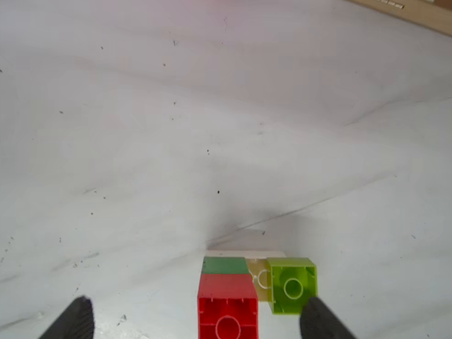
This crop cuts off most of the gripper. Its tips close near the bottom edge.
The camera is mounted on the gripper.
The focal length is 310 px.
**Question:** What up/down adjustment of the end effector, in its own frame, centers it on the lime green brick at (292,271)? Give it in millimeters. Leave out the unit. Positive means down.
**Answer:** 82

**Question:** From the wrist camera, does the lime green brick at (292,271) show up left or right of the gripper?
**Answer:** right

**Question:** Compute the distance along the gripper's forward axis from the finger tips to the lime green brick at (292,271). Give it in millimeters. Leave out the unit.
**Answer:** 92

